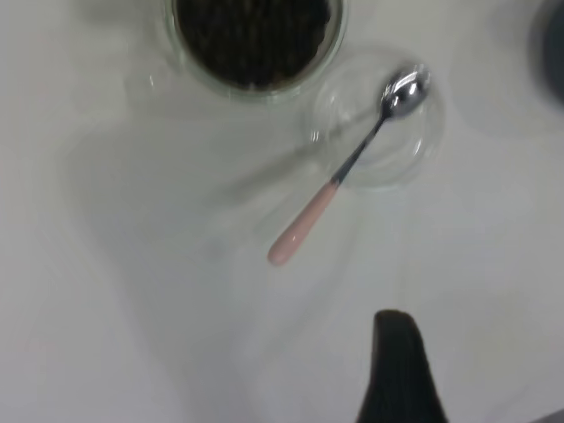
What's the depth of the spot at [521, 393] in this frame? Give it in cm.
approx. 47.4 cm
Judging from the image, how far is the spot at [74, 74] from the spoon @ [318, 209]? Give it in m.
approx. 0.172 m
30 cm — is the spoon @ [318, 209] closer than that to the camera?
no
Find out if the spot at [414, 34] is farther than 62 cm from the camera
no
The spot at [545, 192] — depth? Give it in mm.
approx. 427 mm
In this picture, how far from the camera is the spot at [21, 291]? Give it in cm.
approx. 39.9 cm
